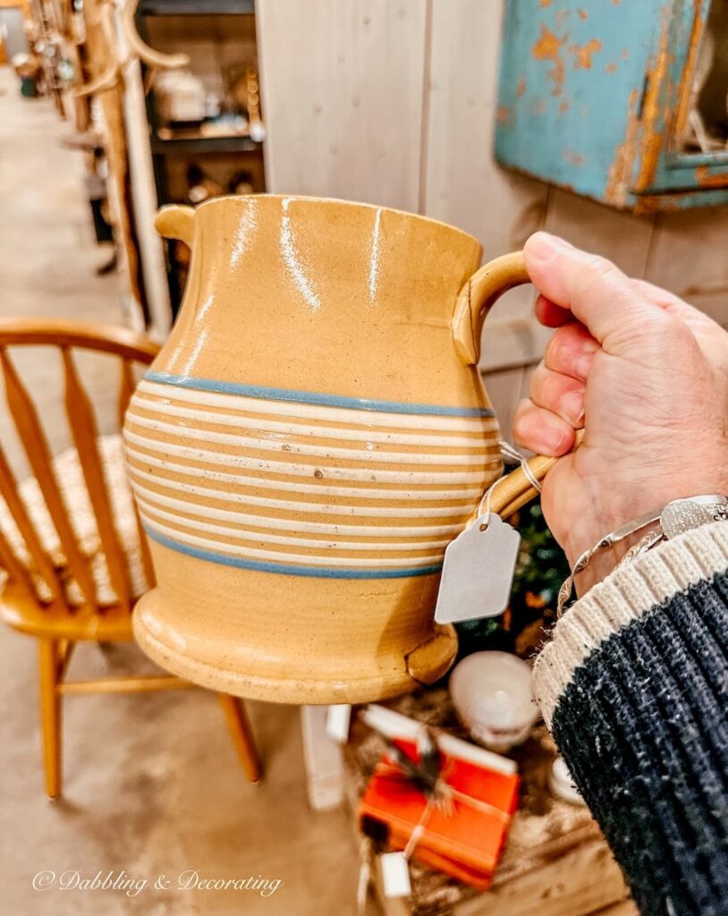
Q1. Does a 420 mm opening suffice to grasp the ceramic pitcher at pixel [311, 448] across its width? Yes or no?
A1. Yes

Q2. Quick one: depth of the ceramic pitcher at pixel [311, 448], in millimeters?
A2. 423

